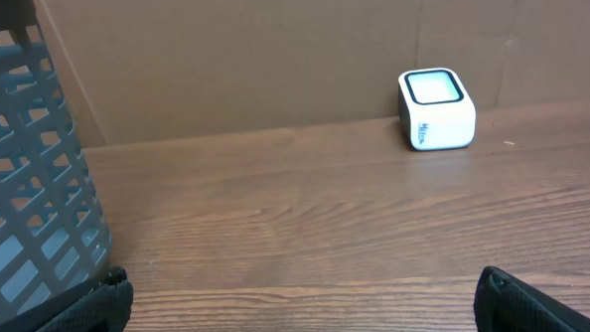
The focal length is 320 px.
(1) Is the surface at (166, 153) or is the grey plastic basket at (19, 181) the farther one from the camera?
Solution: The surface at (166, 153).
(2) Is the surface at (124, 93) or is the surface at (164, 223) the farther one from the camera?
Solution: The surface at (124, 93).
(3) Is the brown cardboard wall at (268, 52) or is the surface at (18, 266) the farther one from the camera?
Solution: The brown cardboard wall at (268, 52).
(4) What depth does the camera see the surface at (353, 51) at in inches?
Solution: 22.2 in.
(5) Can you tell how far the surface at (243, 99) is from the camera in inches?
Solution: 24.7 in.
